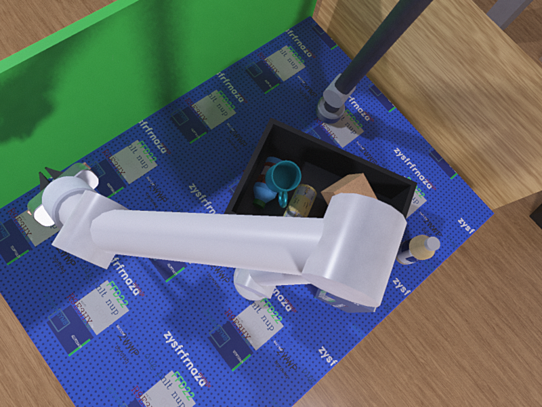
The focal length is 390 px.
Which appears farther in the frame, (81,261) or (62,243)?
(81,261)

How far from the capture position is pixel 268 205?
0.98m

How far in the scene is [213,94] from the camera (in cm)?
105.5

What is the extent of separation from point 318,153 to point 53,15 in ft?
6.33

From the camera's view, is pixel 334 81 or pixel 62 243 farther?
pixel 334 81

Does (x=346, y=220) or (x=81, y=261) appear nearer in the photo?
(x=346, y=220)

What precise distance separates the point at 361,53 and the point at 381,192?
36.1 centimetres

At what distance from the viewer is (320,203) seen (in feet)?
3.28

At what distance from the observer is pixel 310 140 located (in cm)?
91.7

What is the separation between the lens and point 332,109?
1.02 metres

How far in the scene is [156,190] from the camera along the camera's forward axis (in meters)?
0.96

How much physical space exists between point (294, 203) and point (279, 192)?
0.05 m

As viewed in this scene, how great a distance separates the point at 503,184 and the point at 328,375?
113.4 cm

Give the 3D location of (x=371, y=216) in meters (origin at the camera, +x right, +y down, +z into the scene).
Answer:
(0.089, 0.012, 0.344)

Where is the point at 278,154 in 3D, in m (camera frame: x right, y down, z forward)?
(0.021, -0.128, 1.024)

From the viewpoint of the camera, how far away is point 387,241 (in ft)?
1.13

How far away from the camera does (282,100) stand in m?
1.07
